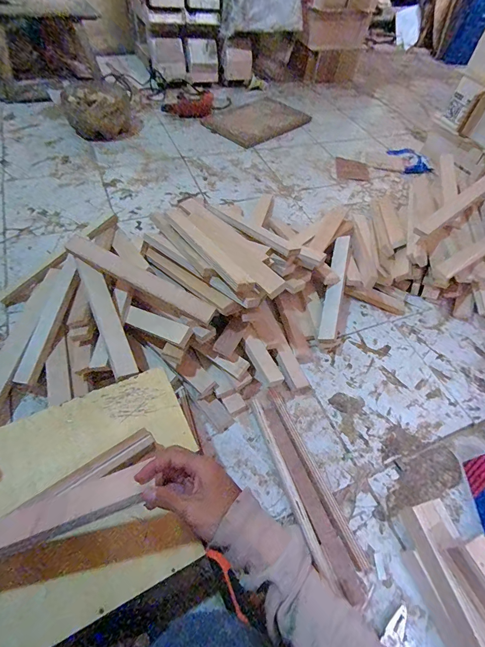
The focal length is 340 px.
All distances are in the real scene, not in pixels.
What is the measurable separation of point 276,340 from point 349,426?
0.239m

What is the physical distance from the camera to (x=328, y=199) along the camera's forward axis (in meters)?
1.181

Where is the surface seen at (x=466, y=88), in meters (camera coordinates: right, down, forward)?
(0.789, -0.826, 1.183)

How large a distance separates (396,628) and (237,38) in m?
2.034

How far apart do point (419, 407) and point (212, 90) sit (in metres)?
1.666

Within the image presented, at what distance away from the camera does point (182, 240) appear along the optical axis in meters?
0.740

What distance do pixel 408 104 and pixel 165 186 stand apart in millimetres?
1467

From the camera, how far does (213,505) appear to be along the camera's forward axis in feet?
1.088

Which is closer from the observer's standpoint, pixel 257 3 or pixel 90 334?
pixel 90 334

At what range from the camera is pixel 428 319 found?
909 millimetres

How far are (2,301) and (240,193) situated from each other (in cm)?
77.3

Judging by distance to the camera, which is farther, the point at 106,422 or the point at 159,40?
the point at 159,40

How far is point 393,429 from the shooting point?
711 millimetres

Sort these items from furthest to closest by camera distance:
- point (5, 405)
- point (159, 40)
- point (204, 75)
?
point (204, 75) → point (159, 40) → point (5, 405)

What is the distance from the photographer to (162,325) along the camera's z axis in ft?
2.233

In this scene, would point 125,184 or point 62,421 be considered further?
point 125,184

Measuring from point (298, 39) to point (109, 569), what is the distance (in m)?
2.275

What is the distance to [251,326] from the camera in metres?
0.721

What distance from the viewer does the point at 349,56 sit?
1758 mm

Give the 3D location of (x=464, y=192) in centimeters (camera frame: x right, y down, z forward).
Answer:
(60.5, -35.7, 91.8)

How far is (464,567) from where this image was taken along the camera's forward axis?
1.616 feet

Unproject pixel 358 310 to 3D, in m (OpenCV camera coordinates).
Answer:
(0.307, -0.035, 0.894)

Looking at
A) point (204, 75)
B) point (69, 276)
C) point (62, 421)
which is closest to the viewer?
point (62, 421)
